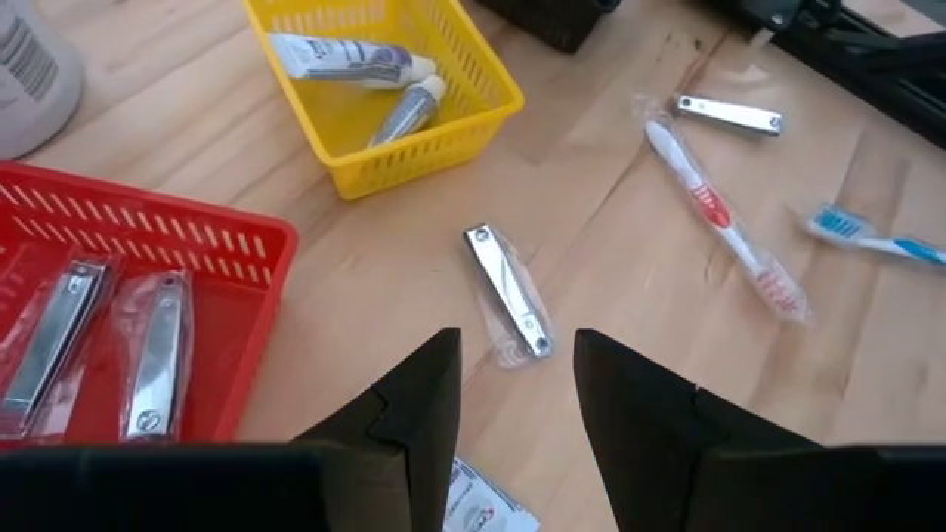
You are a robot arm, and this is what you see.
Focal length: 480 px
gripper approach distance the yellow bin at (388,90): 22.9 centimeters.
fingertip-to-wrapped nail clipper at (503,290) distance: 14.9 centimeters.
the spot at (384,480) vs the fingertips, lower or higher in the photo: Lower.
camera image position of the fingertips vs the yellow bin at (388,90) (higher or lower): Lower.
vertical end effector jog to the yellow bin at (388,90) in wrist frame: Up: 5.9 centimeters.
